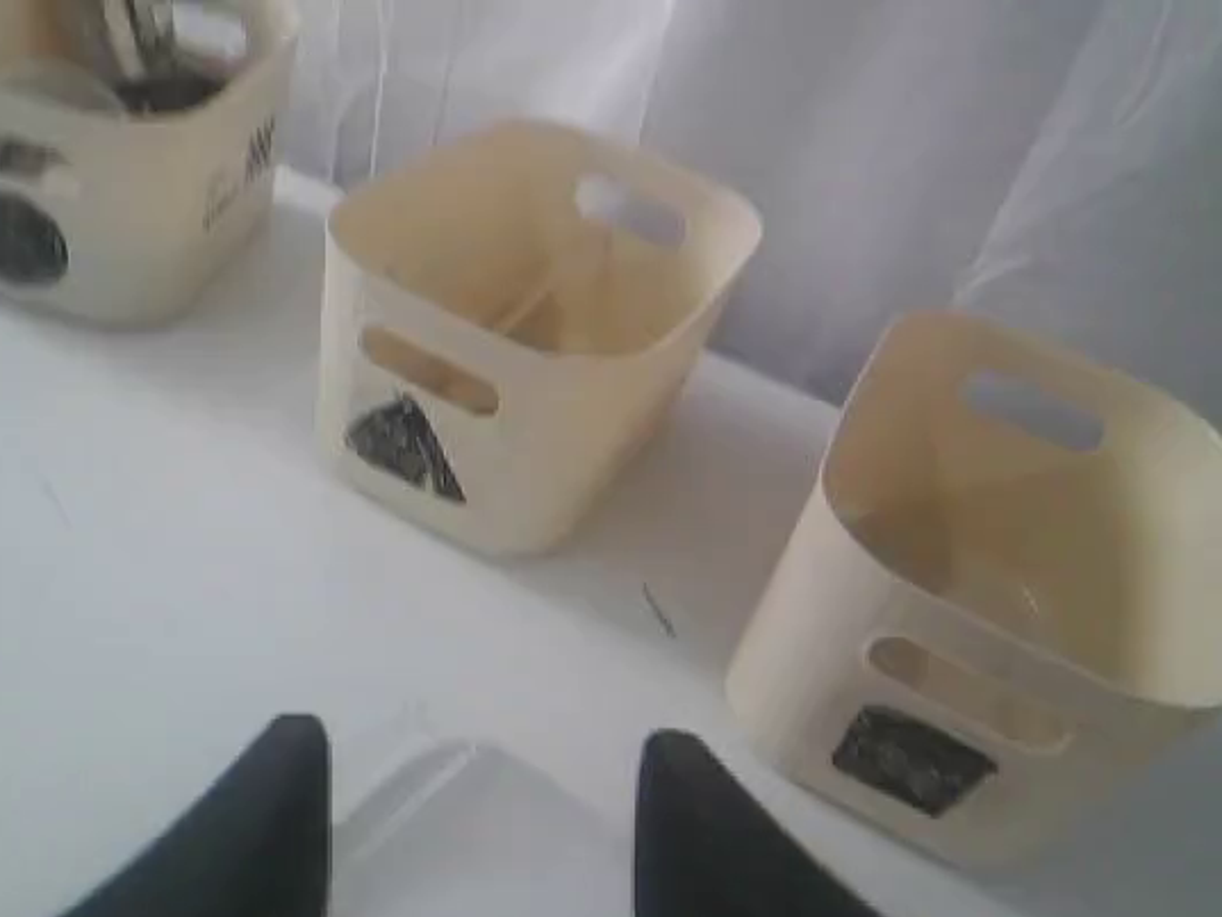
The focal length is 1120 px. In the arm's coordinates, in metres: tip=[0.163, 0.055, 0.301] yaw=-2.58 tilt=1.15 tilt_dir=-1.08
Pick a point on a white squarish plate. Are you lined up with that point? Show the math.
White squarish plate: pixel (449, 911)
Spot straight below the gripper: below the image
Error right in the image: about 0.040 m
Error up in the image: about 0.143 m
Image right, in the arm's axes = (cos(yaw), sin(yaw)) = (cos(-2.58), sin(-2.58)) = (-0.846, -0.533)
Image up, in the arm's axes = (-sin(yaw), cos(yaw)) = (0.533, -0.846)
Move = error right * image right + error up * image up = 0.040 * (-0.846, -0.533) + 0.143 * (0.533, -0.846) = (0.042, -0.142) m
New position = tip + move = (0.163, 0.055) + (0.042, -0.142) = (0.205, -0.087) m
Distance to move = sqrt(0.042^2 + (-0.142)^2) = 0.148 m
Lined up (within 0.02 m)? 0.148 >= 0.02, so no
